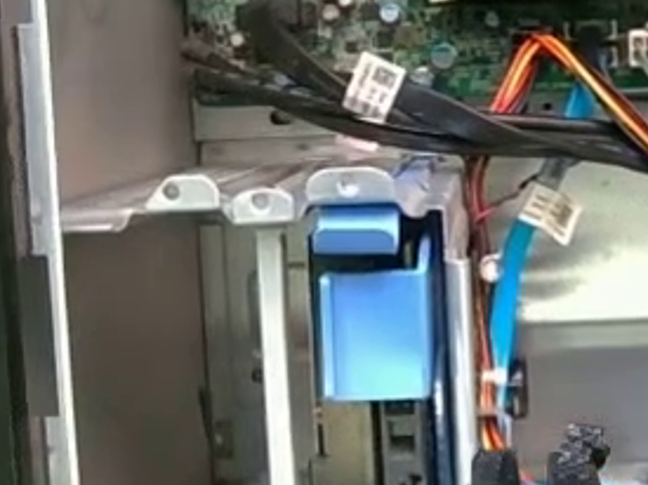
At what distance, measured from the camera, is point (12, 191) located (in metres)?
0.19

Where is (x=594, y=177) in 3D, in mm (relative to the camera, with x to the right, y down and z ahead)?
(99, -23, 333)

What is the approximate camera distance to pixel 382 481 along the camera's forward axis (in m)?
0.20

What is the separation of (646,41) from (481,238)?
0.09 m

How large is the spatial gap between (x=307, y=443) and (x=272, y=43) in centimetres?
12.1

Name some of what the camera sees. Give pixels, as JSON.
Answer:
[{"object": "black cables", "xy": [500, 125]}]

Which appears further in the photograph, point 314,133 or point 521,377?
point 314,133

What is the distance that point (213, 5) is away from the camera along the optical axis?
329 millimetres

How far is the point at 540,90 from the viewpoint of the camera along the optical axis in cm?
31.6

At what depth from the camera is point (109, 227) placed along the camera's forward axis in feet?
0.65

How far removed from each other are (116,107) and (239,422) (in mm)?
143

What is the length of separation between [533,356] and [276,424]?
6.70 inches

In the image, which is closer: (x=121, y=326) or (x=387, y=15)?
(x=121, y=326)

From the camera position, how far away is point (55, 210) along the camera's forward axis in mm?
190

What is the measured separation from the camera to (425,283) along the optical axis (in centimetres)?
19.3

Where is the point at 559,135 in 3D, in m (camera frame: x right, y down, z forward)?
(0.068, -0.031, 0.262)

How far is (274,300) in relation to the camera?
0.20 m

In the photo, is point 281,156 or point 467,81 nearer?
point 467,81
